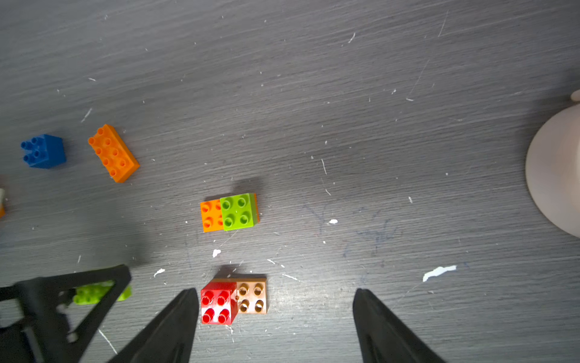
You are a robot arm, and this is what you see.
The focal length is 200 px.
> Keeping the orange square brick located at <117, 159> visible while masking the lime green brick located at <240, 216>, from which side of the image should a card slide in: left or right? Return JSON.
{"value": "right"}
> If the wrist camera were rolled a full turn about its viewing axis before the shot, which side of the lime green brick located at <240, 216> would the orange square brick located at <117, 159> appear on, right or left? Return JSON.
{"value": "left"}
